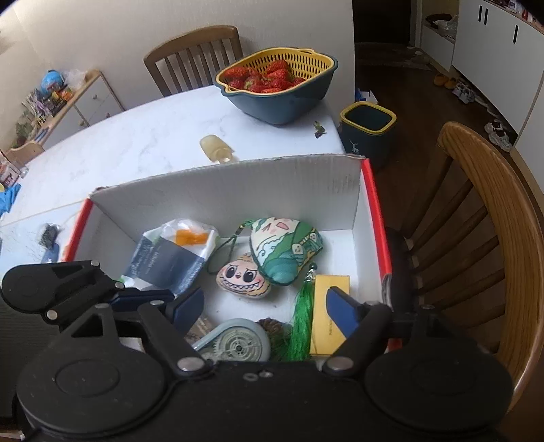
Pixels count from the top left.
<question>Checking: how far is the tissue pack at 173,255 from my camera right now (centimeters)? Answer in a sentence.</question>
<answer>The estimated depth of the tissue pack at 173,255 from the camera is 23.0 cm.</answer>
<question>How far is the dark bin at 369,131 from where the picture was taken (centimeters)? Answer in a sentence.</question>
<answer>In camera coordinates, the dark bin at 369,131 has a depth of 99.3 cm.</answer>
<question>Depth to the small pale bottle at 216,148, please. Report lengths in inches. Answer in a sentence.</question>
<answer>The camera sees the small pale bottle at 216,148 at a depth of 14.3 in.</answer>
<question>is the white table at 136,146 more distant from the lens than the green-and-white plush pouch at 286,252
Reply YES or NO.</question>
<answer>YES</answer>
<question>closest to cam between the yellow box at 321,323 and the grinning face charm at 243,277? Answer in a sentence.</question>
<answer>Of the two, the yellow box at 321,323 and the grinning face charm at 243,277, the one nearest the camera is the yellow box.</answer>
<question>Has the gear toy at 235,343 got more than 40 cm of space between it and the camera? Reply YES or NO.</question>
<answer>NO</answer>
